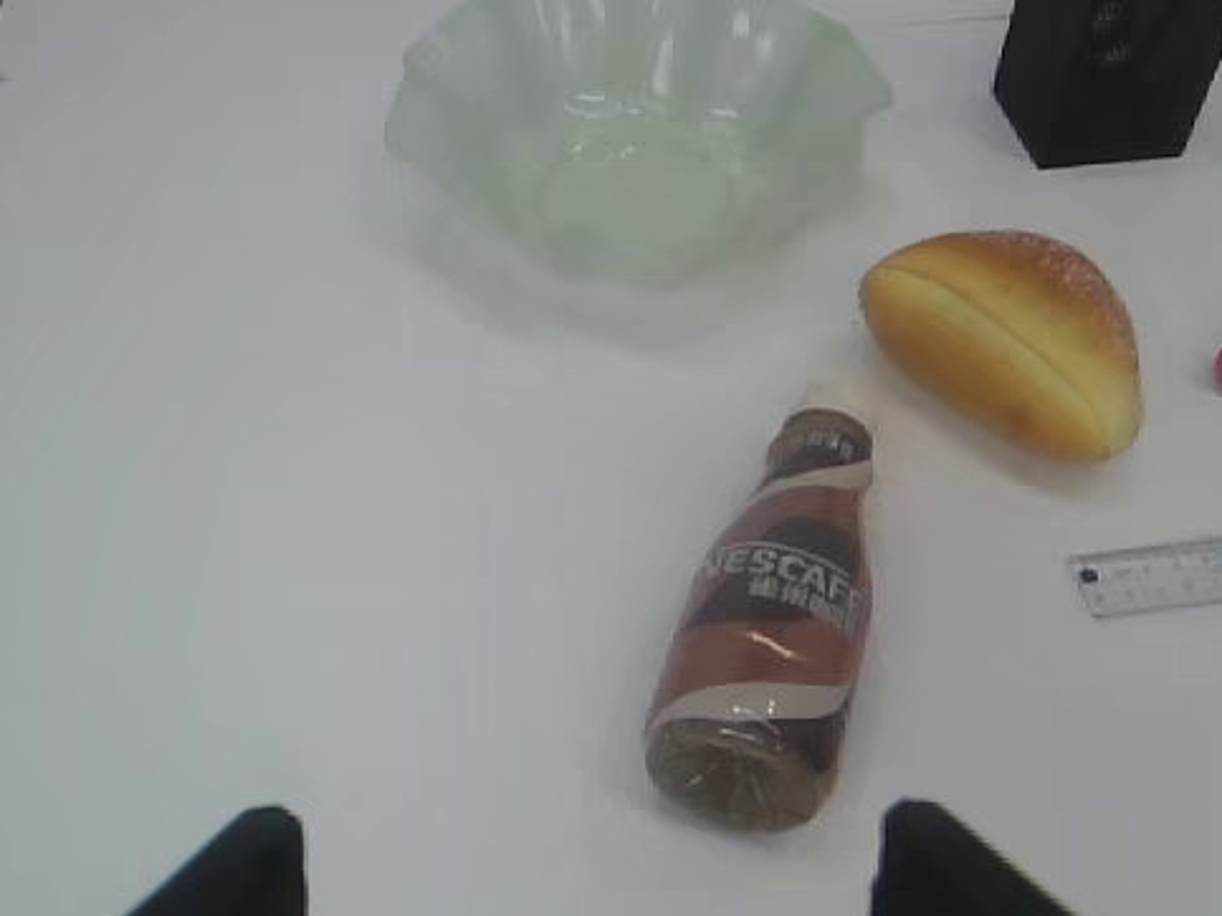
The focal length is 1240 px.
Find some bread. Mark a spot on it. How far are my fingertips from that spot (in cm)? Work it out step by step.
Where the fingertips would meet: pixel (589, 894), depth ≈ 12.0 cm
Bread: pixel (1005, 322), depth ≈ 44.9 cm
Ahead = object depth − fingertip depth = 44.9 − 12.0 = 32.9 cm
Right of the fingertips ≈ 15.6 cm
Down from the fingertips ≈ -11.9 cm
Total distance = √(ahead² + right² + down²) = √(32.9² + 15.6² + (-11.9)²) = 38.3 cm
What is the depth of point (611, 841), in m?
0.387
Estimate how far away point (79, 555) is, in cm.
46.3
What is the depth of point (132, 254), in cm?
57.5
